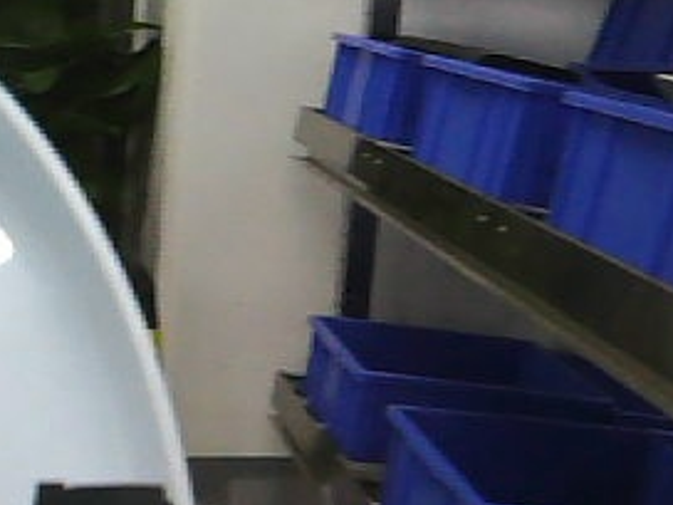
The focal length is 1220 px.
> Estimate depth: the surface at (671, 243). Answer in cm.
120.7cm
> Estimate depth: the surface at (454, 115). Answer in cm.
166.1cm
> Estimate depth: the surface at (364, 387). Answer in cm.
203.0cm
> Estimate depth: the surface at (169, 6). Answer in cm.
239.3cm
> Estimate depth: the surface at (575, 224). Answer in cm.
135.6cm
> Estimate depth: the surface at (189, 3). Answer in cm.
224.8cm
